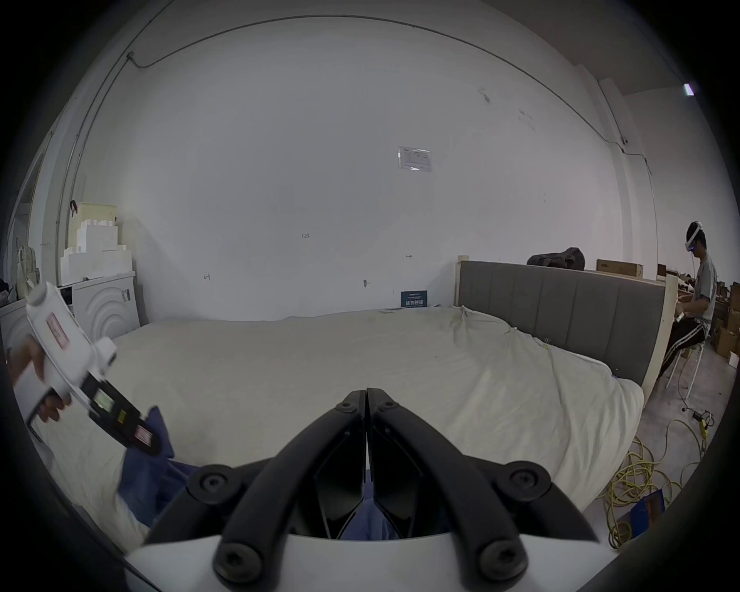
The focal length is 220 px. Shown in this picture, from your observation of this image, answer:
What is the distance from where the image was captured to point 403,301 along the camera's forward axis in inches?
52.66

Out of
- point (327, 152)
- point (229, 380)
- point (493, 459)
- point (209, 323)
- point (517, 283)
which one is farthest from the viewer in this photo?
point (327, 152)

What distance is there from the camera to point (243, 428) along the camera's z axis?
0.348m

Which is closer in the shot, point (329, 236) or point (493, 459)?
point (493, 459)

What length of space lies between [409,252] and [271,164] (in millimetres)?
990

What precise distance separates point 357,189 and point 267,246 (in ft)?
1.991

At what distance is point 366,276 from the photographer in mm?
1269

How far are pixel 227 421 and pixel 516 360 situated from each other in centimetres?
80.6

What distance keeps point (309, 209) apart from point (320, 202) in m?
0.073

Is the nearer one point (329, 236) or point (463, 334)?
point (463, 334)

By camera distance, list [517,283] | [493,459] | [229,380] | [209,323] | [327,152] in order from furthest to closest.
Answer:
1. [327,152]
2. [209,323]
3. [517,283]
4. [229,380]
5. [493,459]

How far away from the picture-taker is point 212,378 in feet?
1.654

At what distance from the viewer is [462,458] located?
5.1 centimetres

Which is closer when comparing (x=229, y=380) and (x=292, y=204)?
(x=229, y=380)

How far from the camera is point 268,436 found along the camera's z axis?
343mm

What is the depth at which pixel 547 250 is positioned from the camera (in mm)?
1517

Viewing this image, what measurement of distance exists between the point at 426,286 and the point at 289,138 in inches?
49.37

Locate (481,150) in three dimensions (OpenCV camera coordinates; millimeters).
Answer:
(821, -1080, 1248)

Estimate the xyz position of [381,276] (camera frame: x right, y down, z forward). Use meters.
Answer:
(0.065, -0.117, 1.284)

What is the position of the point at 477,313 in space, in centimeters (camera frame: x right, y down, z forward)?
(51.9, 8.5, 97.7)

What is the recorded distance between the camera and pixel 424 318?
3.449ft

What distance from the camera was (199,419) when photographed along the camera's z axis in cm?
33.7

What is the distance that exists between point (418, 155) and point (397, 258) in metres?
0.694
